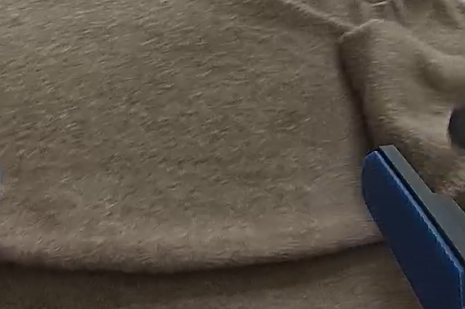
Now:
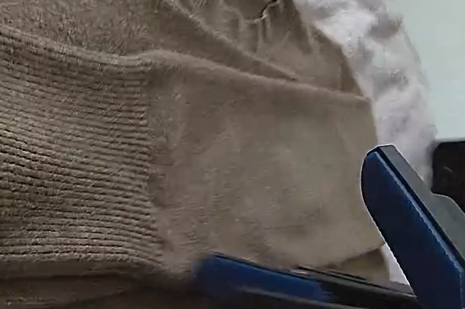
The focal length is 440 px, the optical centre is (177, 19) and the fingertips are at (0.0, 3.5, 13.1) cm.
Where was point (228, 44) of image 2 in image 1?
[343, 25]
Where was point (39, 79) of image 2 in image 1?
[116, 67]
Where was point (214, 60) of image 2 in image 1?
[328, 41]
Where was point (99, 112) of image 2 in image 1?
[177, 90]
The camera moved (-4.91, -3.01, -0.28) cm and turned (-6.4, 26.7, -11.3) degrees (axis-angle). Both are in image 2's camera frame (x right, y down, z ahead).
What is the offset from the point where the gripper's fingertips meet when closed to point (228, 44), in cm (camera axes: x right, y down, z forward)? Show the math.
In image 1: (343, 25)
Lens distortion: too large to triangulate
Depth by eye ≈ 24.8 cm
Right of the camera = (x - centre x) × depth / focal length = (228 - 177) × 24.8 / 440 = 2.9 cm
Down from the camera = (y - centre y) × depth / focal length = (44 - 19) × 24.8 / 440 = 1.4 cm
From the fingertips = (right, down, depth) - fingertips = (2.9, 1.4, 24.8) - (0.0, 3.5, 13.1) = (2.9, -2.1, 11.7) cm
Would the fingertips close on that exact spot? no
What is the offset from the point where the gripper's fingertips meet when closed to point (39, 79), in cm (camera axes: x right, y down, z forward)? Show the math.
In image 1: (116, 67)
Lens distortion: small
With the camera's turn undone = (116, 67) rotated by (6.4, -26.7, 11.3) degrees = (-130, -17)
Parallax in x = -130 - 39 = -169 px
Pixels from centre = -130 - 177 = -307 px
Depth = (focal length × move right - pixels from centre × move ahead) / parallax = (440 × (-4.91) - (-307) × (-0.28)) / (-169) = (-2160.4 - 85.96) / (-169) = -2246.36 / (-169) = 13.3 cm
Right of the camera ≈ -4.4 cm
Down from the camera ≈ 1.9 cm
From the fingertips = (right, down, depth) - fingertips = (-4.4, 1.9, 13.3) - (0.0, 3.5, 13.1) = (-4.4, -1.6, 0.2) cm
Would the fingertips close on that exact spot? maybe
